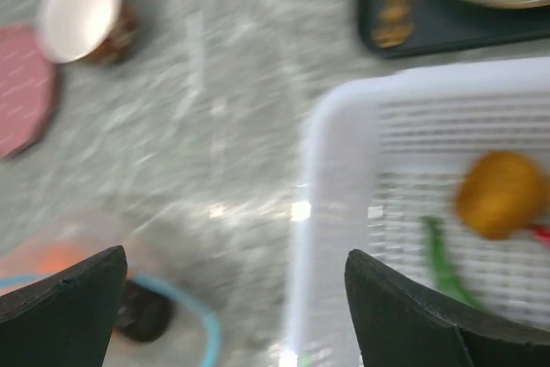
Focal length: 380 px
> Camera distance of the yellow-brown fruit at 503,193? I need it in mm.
269 mm
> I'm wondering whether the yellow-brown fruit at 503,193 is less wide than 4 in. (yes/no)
yes
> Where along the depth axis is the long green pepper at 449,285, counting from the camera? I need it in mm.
298 mm
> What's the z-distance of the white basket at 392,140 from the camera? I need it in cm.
31.2 cm
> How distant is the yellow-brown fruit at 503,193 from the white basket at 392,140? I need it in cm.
8.9 cm
